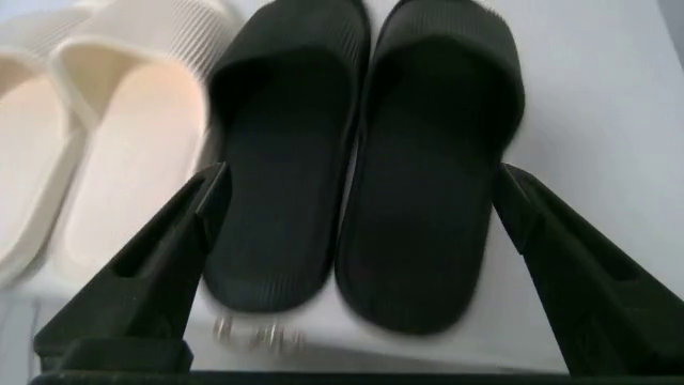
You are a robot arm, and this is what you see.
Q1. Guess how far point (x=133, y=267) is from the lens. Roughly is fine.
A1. approximately 8 cm

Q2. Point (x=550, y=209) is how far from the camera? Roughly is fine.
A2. approximately 10 cm

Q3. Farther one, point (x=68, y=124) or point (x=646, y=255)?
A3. point (x=68, y=124)

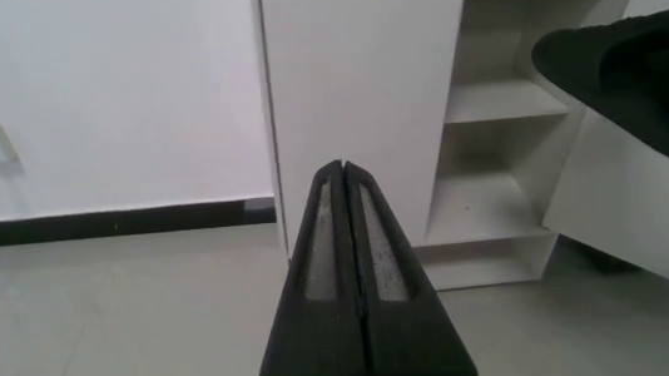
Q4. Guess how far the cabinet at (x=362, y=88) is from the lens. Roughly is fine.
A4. approximately 46 cm

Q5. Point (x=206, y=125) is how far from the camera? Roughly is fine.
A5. approximately 68 cm

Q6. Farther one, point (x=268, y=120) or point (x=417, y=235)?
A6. point (x=417, y=235)

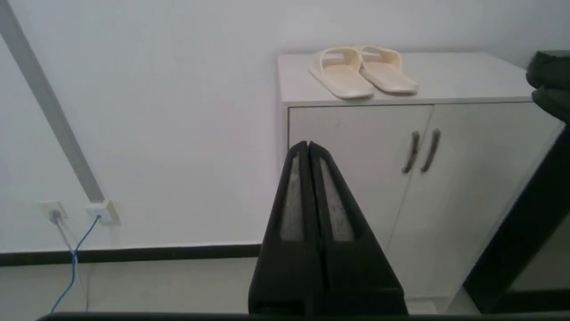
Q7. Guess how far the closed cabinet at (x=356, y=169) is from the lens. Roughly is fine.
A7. approximately 46 cm

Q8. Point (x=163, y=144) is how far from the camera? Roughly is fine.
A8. approximately 68 cm

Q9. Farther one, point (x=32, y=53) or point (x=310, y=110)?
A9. point (x=32, y=53)

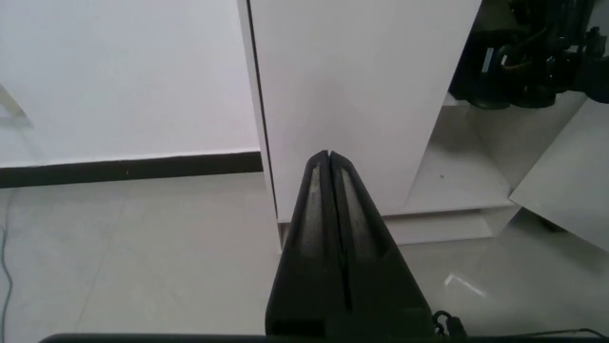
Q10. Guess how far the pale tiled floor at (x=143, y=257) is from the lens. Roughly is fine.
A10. approximately 58 cm

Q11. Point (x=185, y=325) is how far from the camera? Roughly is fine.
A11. approximately 50 cm

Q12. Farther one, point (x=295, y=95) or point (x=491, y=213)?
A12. point (x=491, y=213)

